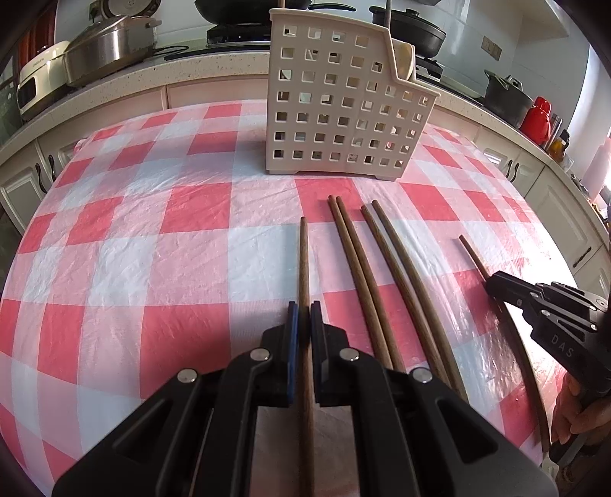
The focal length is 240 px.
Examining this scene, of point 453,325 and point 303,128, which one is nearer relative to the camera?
point 453,325

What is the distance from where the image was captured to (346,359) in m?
0.071

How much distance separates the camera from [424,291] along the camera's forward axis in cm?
14.7

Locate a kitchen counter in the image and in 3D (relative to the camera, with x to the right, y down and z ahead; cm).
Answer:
(191, 64), at (-17.7, -29.2, 25.0)

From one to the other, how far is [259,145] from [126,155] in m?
0.178

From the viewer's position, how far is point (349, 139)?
0.186 metres

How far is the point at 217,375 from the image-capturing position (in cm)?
6.9

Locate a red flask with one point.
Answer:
(537, 119)

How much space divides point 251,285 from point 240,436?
103mm

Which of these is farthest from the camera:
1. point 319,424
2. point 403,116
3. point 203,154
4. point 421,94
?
point 203,154

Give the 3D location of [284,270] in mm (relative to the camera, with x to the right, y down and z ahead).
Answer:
(-13, 12, 149)

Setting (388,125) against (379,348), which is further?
(388,125)

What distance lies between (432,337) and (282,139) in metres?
0.186

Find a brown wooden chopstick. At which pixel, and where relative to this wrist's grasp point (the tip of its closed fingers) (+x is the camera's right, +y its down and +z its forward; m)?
[303,260], offset (0.000, -0.029, 0.022)

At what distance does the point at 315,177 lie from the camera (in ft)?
0.703

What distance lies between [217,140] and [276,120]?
11.7 cm

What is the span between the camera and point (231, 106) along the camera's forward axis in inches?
12.73

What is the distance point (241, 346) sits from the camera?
0.383 ft

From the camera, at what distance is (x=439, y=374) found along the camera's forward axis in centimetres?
11.2

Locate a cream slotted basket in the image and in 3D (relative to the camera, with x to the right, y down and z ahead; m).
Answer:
(344, 107), at (0.032, -0.114, 0.160)

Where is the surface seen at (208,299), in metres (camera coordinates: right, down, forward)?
(-0.057, 0.028, 0.130)
